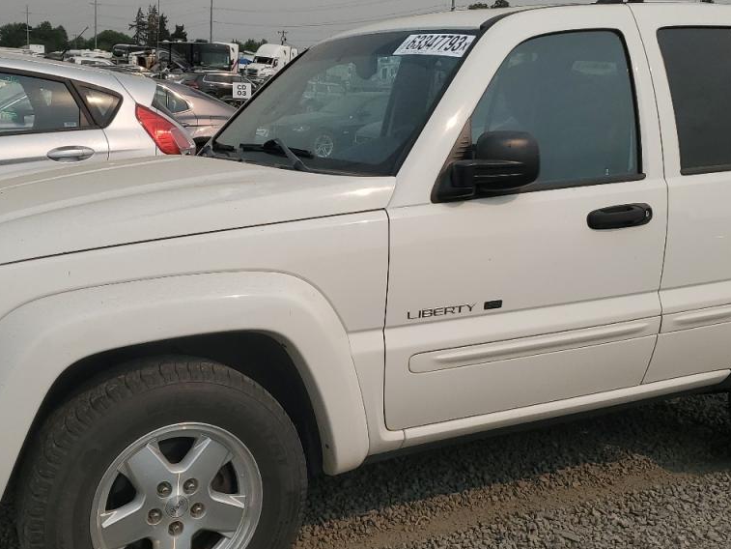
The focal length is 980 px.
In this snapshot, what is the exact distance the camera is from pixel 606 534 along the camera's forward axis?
3541 mm

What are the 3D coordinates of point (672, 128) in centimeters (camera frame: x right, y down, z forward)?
(111, -53, 354)

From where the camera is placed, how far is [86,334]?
2563 mm

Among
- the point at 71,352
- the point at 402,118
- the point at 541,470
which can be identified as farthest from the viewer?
the point at 541,470

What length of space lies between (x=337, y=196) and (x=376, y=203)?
0.12 m

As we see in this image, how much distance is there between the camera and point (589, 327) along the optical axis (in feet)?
11.0

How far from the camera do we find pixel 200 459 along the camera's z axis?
2779 millimetres

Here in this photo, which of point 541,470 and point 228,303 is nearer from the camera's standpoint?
point 228,303

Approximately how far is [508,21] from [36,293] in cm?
180

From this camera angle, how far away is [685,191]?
351cm

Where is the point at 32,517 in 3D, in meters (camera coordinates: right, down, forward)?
(-0.88, 0.64, 2.59)

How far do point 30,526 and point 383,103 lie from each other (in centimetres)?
176

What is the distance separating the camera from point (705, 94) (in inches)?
145

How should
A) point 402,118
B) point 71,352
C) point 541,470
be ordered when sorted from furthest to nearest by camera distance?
1. point 541,470
2. point 402,118
3. point 71,352

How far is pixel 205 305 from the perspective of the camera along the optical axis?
269cm

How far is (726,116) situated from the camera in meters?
3.71

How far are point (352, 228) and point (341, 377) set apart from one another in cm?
44

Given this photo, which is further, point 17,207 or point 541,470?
point 541,470

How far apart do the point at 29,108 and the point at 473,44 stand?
3.71m

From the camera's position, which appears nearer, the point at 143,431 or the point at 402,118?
the point at 143,431

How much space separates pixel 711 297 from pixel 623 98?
0.81 meters

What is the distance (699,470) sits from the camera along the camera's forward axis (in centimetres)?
414

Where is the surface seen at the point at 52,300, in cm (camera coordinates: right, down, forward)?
(-82, 7, 259)
